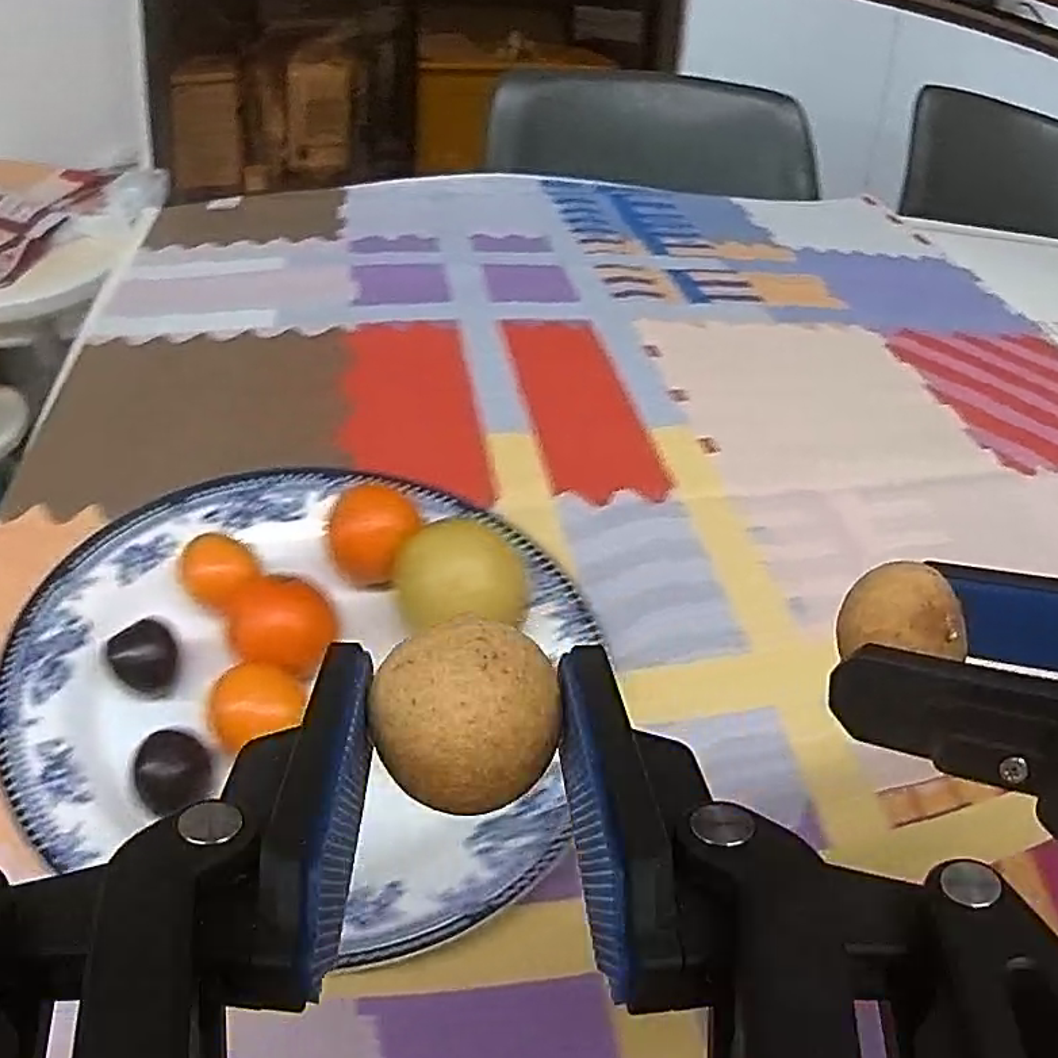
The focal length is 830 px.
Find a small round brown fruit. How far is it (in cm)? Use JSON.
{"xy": [462, 708], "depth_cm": 10.5}
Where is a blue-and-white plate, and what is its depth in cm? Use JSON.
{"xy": [432, 873], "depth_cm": 22.2}
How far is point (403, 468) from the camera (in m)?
0.393
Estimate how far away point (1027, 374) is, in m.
0.519
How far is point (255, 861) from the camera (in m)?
0.076
